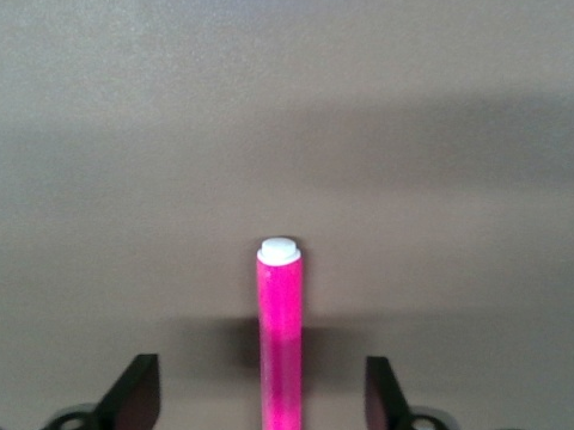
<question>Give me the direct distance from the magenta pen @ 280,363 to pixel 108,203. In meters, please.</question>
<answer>Just about 0.087 meters.</answer>
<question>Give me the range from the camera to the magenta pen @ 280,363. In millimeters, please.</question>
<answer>Estimated at 173 millimeters.</answer>
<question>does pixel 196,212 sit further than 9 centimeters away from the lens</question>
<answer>Yes.</answer>
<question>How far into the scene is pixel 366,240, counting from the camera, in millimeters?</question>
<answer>Approximately 166 millimeters.</answer>
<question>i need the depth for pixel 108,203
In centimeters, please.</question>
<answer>Roughly 17.3 centimeters.</answer>
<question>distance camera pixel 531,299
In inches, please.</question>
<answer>Around 6.5 inches.</answer>
